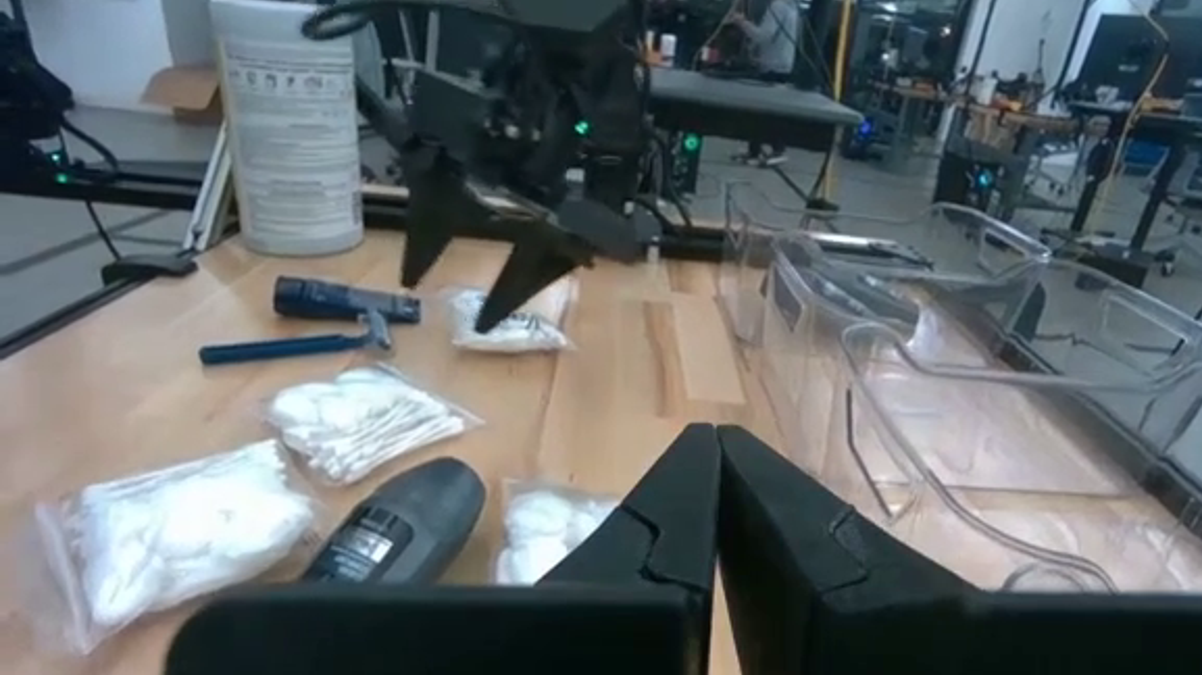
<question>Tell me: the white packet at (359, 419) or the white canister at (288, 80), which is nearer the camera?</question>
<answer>the white packet</answer>
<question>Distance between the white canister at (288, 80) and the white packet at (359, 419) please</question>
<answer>35.0 centimeters</answer>
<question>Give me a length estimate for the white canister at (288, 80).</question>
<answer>21.0 centimeters</answer>
